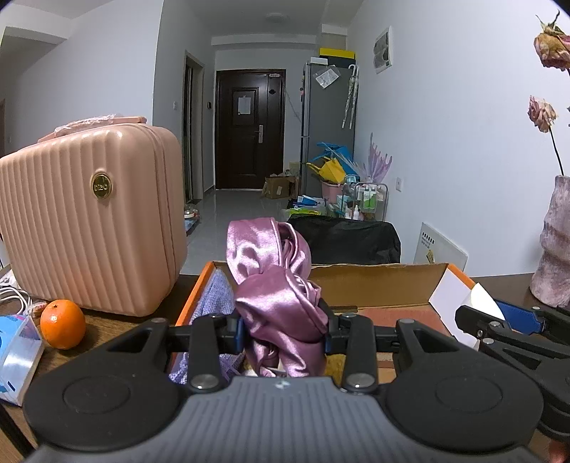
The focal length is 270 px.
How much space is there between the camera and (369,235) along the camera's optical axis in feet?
3.364

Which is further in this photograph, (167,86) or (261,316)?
(167,86)

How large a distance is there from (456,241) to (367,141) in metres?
1.502

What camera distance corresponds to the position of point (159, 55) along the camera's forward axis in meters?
1.923

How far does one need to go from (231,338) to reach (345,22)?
3.679m

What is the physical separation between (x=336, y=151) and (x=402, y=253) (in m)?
1.160

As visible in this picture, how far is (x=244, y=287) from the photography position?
126 millimetres

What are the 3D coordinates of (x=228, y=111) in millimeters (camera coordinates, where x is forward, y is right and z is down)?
(4072, -940, -2144)

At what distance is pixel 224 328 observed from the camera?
10.4cm

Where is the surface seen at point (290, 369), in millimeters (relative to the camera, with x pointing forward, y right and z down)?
(112, 3, 60)

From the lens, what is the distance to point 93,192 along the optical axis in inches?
8.75

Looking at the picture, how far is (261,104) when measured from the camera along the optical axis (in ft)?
13.300

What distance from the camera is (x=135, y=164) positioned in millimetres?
226

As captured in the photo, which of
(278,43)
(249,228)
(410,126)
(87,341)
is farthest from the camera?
(278,43)

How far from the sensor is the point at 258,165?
4.448 m

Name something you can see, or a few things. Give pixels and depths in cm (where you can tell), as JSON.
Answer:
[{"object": "crumpled purple satin cloth", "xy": [271, 285], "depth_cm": 12.3}, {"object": "blue tissue pack", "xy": [14, 353]}, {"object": "pink ribbed suitcase", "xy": [89, 221], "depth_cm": 23.4}, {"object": "open orange cardboard box", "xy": [374, 281], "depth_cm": 32.9}, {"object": "lilac knitted cloth", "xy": [214, 299], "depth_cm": 20.9}]

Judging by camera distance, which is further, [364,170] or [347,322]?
[364,170]

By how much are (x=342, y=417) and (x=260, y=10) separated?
3.885 meters
